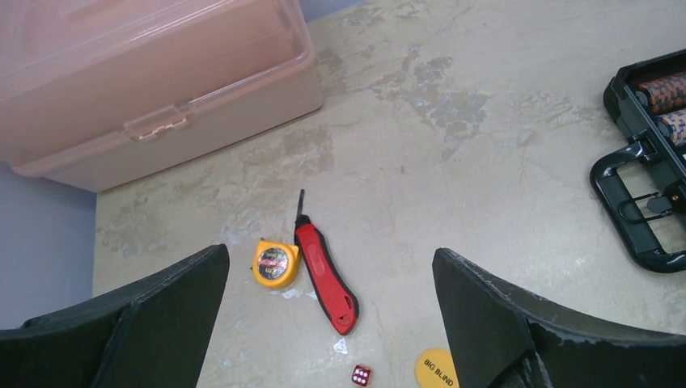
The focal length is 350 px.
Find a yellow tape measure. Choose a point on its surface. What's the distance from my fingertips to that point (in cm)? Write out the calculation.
Where the fingertips would meet: pixel (330, 253), depth: about 14.8 cm
Yellow tape measure: pixel (277, 256), depth: about 43.8 cm
Forward = object depth - fingertip depth = 43.8 - 14.8 = 29.0 cm
Right of the fingertips: about -8.0 cm
Down from the fingertips: about 5.2 cm
Total distance = sqrt(forward^2 + right^2 + down^2) = sqrt(29.0^2 + (-8.0)^2 + 5.2^2) = 30.5 cm
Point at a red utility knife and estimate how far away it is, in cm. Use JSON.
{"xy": [336, 298], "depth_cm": 40.5}
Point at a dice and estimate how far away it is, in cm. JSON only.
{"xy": [363, 372], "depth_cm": 37.8}
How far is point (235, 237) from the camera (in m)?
0.484
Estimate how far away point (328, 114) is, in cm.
52.8
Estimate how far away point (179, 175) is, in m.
0.545
